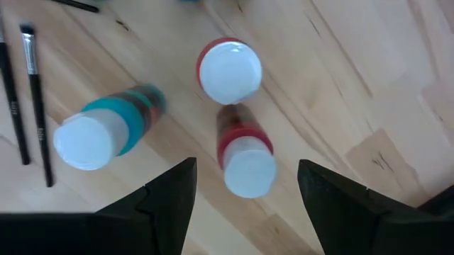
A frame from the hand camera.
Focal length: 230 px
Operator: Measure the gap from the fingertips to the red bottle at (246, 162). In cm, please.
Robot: 0.3 centimeters.
